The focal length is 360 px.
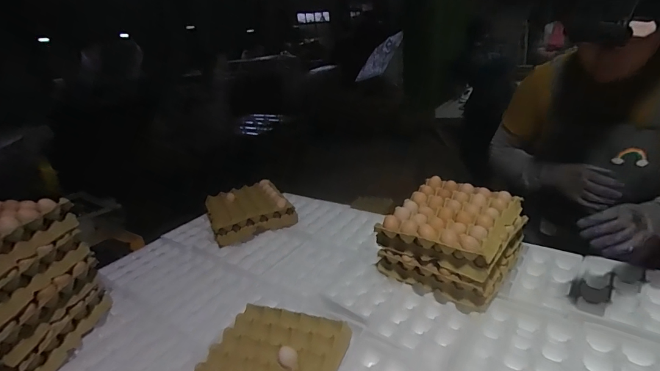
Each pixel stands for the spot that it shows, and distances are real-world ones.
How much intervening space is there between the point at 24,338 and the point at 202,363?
412 mm

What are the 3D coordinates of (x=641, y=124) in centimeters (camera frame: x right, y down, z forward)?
(69.4, -13.7, 80.7)

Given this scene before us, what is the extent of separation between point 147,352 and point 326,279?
47.6 centimetres

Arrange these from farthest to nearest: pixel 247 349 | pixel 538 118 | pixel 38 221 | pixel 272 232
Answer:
pixel 272 232
pixel 538 118
pixel 38 221
pixel 247 349

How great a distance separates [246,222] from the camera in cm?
127.4

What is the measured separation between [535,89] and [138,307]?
4.034 feet

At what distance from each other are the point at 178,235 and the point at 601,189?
1355mm

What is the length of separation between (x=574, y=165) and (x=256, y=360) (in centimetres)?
84.7

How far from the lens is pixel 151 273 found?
1192mm

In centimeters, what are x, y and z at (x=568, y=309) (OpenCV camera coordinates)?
(53.1, 27.5, 80.6)

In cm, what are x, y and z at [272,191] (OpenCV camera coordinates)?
(-22.5, 2.3, 142.6)

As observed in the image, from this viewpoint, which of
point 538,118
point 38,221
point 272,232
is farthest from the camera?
point 272,232

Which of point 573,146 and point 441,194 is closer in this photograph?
point 573,146

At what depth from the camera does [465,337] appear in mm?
774

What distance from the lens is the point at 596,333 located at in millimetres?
741

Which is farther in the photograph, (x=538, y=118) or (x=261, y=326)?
(x=538, y=118)

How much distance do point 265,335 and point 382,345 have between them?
258 mm

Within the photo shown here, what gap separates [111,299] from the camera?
1058mm

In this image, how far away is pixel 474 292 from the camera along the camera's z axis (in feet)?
2.743

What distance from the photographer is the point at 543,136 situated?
0.927 metres

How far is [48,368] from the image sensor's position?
841 millimetres

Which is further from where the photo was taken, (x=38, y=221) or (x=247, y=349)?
(x=38, y=221)

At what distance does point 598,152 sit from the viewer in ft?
2.807
